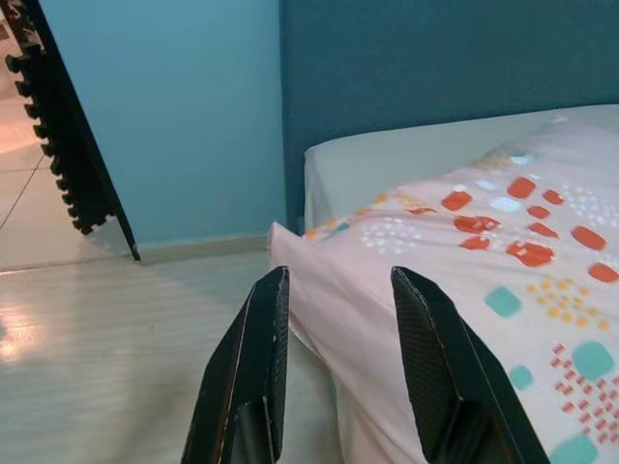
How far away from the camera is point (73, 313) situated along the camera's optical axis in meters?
1.031

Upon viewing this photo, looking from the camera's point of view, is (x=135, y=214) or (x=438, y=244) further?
(x=135, y=214)

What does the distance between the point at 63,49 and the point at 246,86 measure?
35.5 cm

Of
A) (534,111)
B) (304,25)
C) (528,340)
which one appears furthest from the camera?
(534,111)

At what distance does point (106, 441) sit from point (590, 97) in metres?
1.308

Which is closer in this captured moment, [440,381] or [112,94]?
[440,381]

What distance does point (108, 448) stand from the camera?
2.630ft

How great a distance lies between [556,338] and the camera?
302mm

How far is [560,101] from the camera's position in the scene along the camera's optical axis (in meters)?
0.904

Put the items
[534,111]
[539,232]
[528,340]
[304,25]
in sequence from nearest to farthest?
[528,340]
[539,232]
[304,25]
[534,111]

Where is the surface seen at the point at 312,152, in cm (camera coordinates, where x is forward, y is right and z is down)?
(82.9, 0.3, -16.2)

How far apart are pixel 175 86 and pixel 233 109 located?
5.14 inches

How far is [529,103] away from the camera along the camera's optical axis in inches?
35.21

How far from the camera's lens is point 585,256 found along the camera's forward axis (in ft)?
1.161

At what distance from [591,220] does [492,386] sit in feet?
1.353

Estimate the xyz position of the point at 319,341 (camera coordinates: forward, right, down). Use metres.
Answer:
(0.410, 0.008, 0.117)

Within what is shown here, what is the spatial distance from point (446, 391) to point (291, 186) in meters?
0.891

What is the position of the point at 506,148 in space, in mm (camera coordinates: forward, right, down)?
(541, 268, -112)

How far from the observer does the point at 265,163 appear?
1.002m

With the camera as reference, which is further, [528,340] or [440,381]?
[528,340]

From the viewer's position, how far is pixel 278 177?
1.040 m

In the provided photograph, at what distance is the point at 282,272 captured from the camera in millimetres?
104

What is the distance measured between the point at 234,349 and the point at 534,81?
0.992m
